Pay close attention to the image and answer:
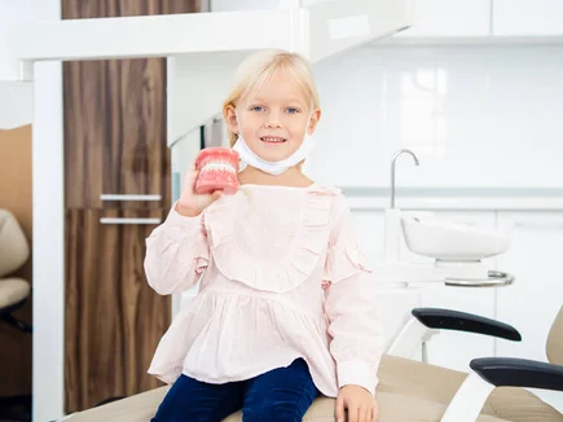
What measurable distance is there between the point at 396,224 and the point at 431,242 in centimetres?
24

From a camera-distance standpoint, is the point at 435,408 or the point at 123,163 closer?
the point at 435,408

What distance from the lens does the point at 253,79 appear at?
4.49 ft

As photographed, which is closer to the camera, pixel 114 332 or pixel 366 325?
pixel 366 325

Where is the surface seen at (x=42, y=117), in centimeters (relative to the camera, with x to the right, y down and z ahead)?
(-89, -35, 291)

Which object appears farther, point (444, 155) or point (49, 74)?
point (444, 155)

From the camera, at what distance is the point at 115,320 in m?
2.97

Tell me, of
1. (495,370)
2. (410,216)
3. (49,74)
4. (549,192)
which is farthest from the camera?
(549,192)

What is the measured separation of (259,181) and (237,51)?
0.31 metres

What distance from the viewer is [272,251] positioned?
138 centimetres

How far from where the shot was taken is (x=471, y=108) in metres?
3.62

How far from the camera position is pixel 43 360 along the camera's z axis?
9.88ft

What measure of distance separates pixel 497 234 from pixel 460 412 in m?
0.90

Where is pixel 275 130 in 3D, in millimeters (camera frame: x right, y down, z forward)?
(-11, -143, 1365)

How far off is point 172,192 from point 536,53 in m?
1.85

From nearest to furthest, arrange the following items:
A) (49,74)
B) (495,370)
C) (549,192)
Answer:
(495,370) → (49,74) → (549,192)

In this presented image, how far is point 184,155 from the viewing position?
2983 mm

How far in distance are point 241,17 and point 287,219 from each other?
0.44 m

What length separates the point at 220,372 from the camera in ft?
4.14

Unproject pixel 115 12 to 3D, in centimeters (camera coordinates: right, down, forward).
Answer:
(-61, -73, 288)

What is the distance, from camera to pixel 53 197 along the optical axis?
2.94m

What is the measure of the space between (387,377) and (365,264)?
34cm

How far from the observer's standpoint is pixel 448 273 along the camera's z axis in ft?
6.77
